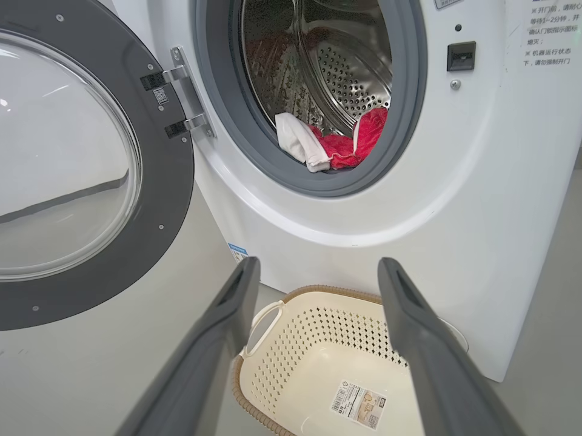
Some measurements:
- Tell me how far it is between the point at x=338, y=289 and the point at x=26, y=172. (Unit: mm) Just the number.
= 483
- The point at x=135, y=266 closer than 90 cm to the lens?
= yes
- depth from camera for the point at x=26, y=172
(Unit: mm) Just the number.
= 413
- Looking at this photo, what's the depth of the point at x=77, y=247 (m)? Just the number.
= 0.473
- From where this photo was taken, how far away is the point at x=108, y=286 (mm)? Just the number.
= 502
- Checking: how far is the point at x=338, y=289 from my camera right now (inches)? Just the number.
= 19.7
